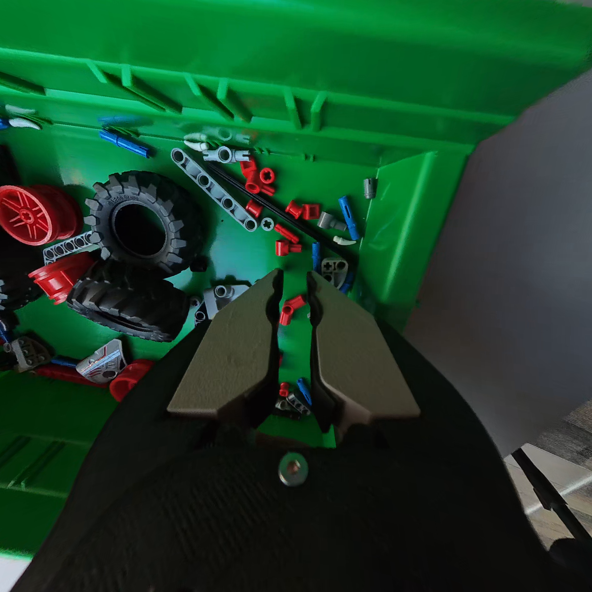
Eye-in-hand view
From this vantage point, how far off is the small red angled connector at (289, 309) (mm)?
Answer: ~163 mm
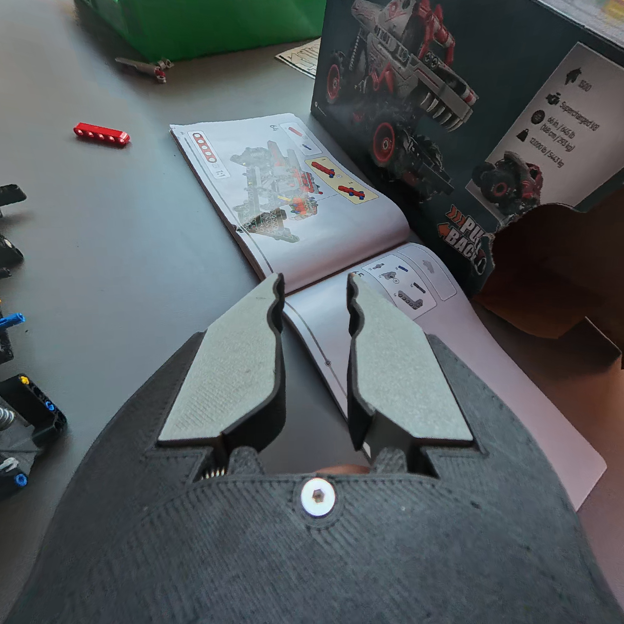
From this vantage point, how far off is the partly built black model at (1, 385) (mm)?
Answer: ~123 mm
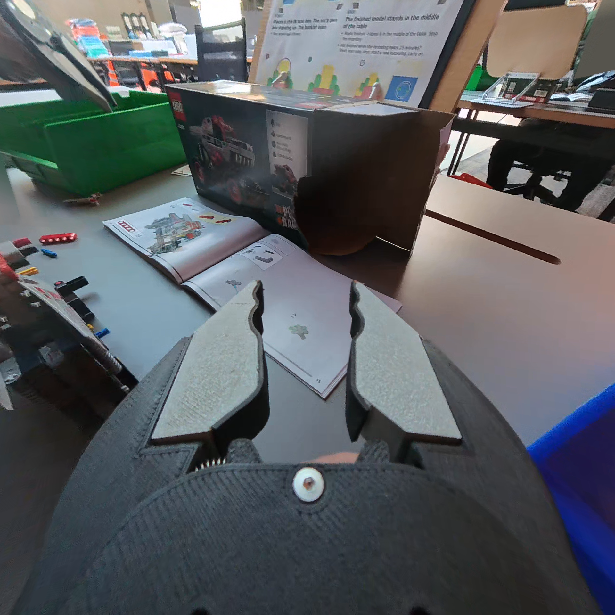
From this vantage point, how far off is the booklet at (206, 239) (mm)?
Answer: ~306 mm
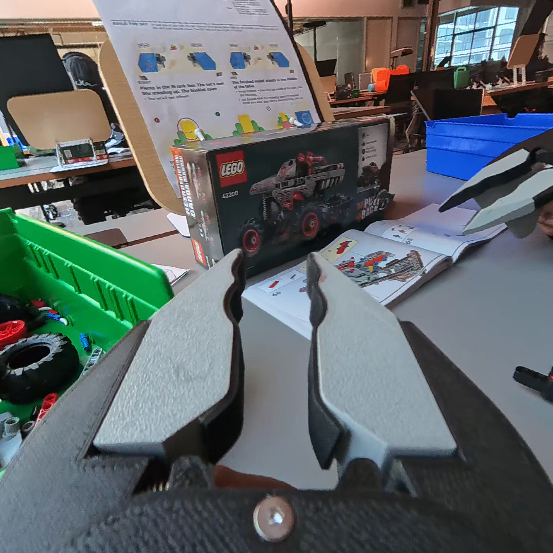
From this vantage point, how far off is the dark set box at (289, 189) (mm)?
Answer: ~373 mm
